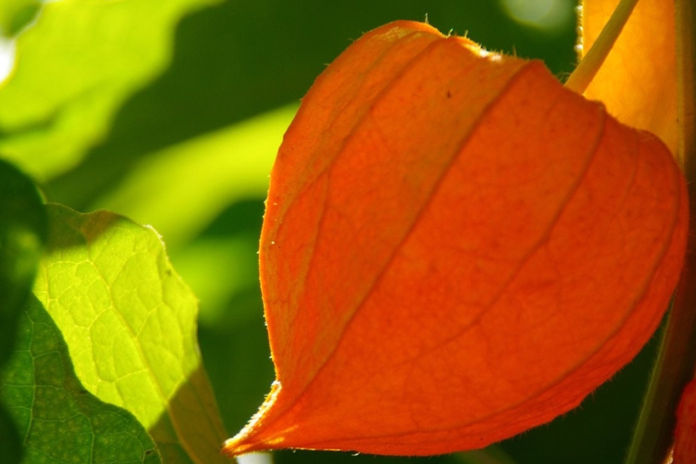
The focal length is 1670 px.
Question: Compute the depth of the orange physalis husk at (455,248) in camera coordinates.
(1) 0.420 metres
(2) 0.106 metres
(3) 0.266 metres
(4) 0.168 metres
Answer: 4

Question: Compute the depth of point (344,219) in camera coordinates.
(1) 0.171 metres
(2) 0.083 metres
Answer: 1

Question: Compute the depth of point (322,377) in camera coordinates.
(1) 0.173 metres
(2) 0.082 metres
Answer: 1

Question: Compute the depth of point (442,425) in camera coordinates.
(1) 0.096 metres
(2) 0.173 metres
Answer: 2

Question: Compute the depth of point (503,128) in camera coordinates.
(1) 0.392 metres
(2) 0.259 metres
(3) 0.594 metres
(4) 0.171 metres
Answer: 4

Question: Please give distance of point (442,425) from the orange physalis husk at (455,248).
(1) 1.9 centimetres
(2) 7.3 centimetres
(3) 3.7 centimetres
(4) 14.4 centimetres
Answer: 1

